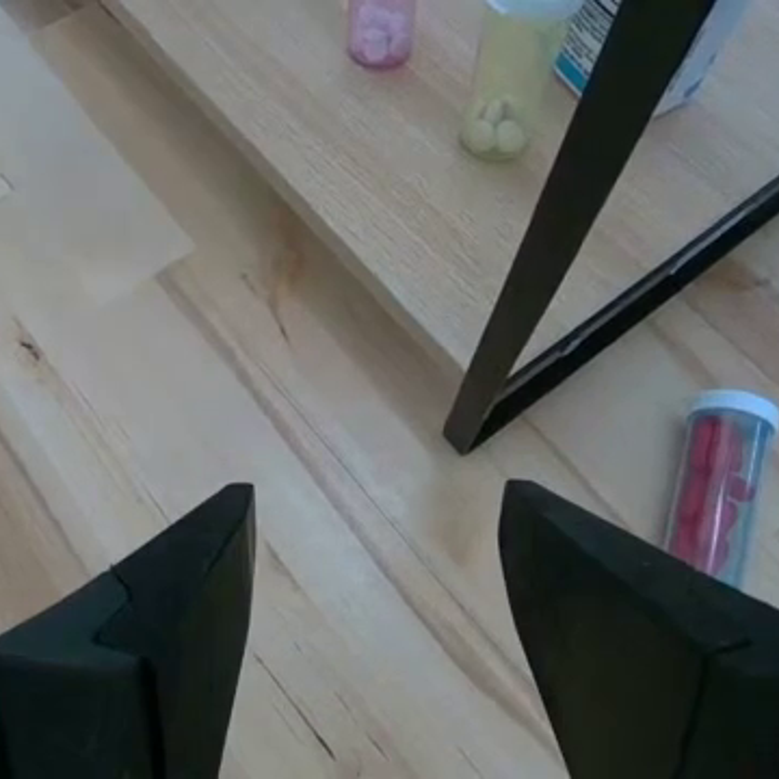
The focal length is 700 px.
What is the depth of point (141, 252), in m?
0.274
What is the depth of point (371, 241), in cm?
22.1
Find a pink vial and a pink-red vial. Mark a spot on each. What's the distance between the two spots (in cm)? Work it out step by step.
Pink vial: pixel (388, 40), depth ≈ 24.0 cm
Pink-red vial: pixel (734, 418), depth ≈ 21.9 cm
Offset across the image ≈ 16.8 cm
Depth offset = 24.0 - 21.9 = 2.1 cm
Distance = sqrt(offset across the image^2 + depth offset^2) = sqrt(16.8^2 + 2.1^2) = 16.9 cm
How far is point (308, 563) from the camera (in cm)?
22.5
